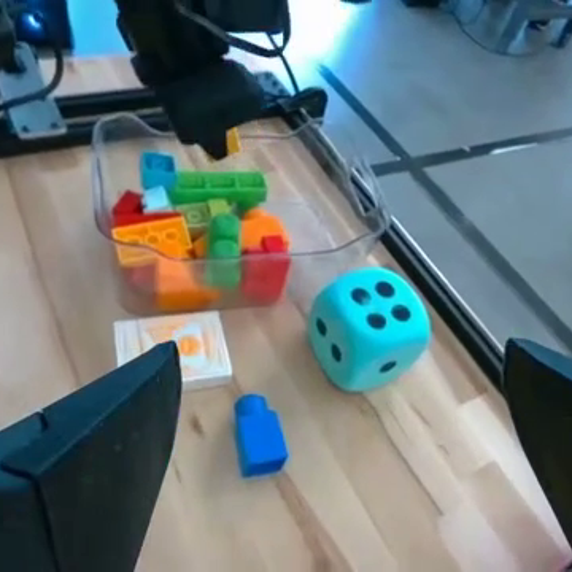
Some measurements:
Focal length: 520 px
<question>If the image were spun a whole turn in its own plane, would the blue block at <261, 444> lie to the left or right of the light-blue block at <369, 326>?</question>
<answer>left</answer>
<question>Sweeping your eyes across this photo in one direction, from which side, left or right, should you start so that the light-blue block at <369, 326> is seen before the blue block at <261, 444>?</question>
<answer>right</answer>
